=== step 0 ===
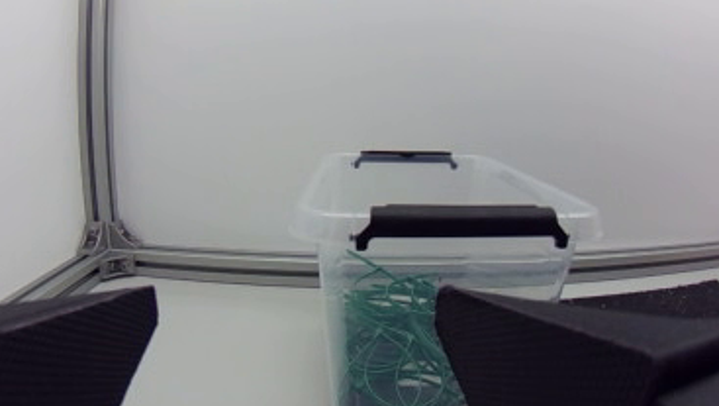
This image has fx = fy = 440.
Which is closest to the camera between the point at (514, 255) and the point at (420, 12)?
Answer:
The point at (514, 255).
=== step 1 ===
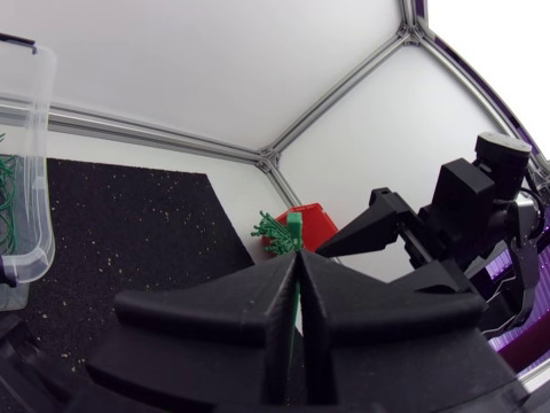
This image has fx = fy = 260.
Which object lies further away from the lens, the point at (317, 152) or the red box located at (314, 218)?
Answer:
The point at (317, 152).
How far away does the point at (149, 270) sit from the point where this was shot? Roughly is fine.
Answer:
37 cm.
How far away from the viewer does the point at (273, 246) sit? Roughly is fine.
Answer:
52 cm.
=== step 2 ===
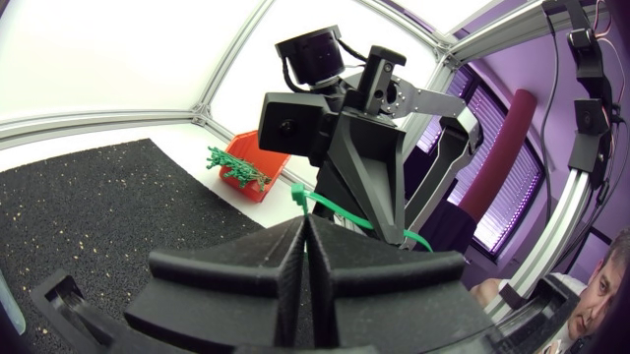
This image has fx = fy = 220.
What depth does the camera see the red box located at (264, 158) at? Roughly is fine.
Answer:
72 cm.
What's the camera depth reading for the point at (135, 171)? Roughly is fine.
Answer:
34 cm.
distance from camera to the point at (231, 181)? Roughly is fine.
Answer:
55 cm.
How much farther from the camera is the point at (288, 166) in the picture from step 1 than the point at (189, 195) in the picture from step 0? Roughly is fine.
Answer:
35 cm.
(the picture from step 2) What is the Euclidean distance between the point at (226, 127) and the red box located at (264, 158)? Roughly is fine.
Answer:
25 cm.
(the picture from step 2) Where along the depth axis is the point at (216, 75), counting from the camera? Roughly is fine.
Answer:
78 cm.
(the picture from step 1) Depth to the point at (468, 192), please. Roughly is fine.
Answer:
15 cm.
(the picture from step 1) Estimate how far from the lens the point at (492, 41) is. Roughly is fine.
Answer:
39 cm.
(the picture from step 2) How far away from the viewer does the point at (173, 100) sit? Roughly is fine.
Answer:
65 cm.
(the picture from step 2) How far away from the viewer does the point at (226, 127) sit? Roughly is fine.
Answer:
85 cm.
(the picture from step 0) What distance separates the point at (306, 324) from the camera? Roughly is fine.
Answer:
50 cm.
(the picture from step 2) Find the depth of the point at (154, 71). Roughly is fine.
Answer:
49 cm.
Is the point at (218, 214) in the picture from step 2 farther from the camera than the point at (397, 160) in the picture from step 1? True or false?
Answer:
False.
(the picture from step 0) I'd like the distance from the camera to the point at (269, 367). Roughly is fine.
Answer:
41 cm.
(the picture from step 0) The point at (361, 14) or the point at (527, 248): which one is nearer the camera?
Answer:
The point at (527, 248).
